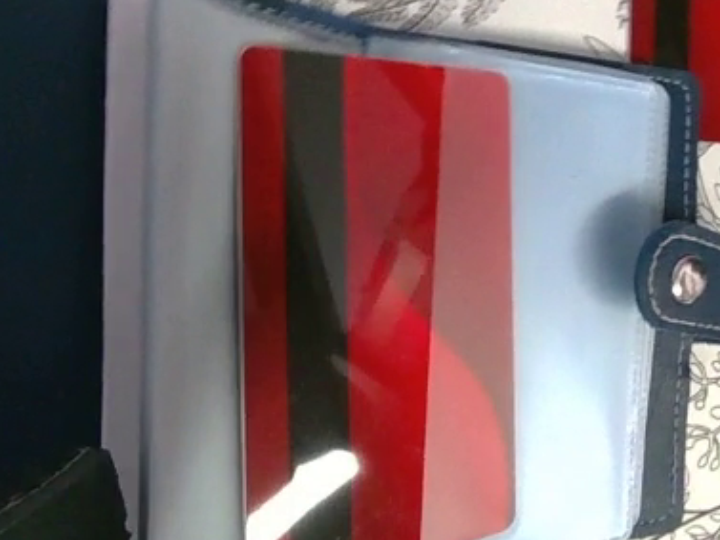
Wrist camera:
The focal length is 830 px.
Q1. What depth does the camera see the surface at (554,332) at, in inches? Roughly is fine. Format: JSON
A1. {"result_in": 6}

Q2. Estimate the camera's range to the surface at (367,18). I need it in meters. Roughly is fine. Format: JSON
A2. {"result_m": 0.15}

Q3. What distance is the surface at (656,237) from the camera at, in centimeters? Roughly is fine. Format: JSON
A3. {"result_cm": 16}

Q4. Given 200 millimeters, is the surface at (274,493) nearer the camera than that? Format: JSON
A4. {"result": true}

